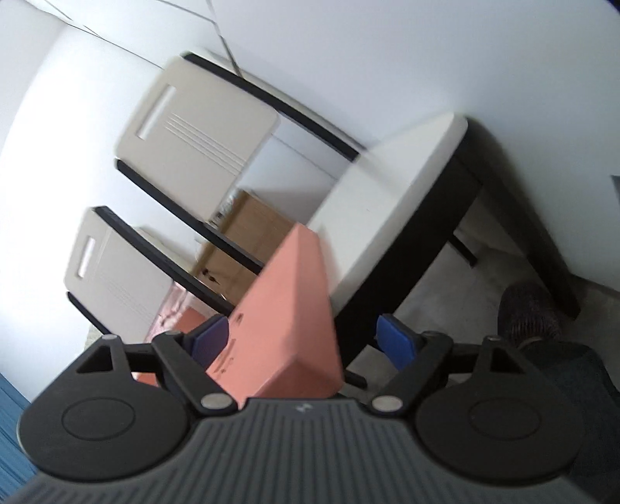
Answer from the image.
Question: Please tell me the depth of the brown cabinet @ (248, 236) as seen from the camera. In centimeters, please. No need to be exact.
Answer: 112 cm

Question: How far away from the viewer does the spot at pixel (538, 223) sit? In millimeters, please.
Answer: 268 mm

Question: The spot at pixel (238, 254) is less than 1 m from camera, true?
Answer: Yes

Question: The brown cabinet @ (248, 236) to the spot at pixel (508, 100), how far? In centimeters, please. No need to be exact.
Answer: 104 cm

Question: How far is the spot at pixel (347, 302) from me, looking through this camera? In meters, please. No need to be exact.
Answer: 0.26 m

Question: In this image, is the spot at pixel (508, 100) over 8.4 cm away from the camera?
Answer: Yes

